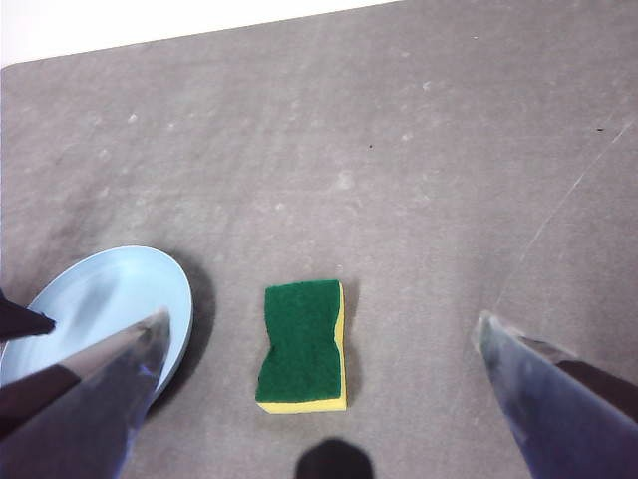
Operator: Does the gap between the lens and the sponge at (x=301, y=344) exceed 80 centimeters? Return a boolean.
Robot: False
Operator: Which has more distance from the camera: the spot at pixel (x=32, y=169) or the spot at pixel (x=163, y=254)?
Robot: The spot at pixel (x=32, y=169)
Operator: Give the 3D distance separating the plate at (x=111, y=300) and the sponge at (x=301, y=344). Measure in centimeters. No need to be exact.
Robot: 23 centimeters
Operator: With the spot at pixel (x=33, y=405) as zero, what's the depth of the plate at (x=111, y=300)? Measure in centimeters. No need to be exact.
Robot: 39 centimeters
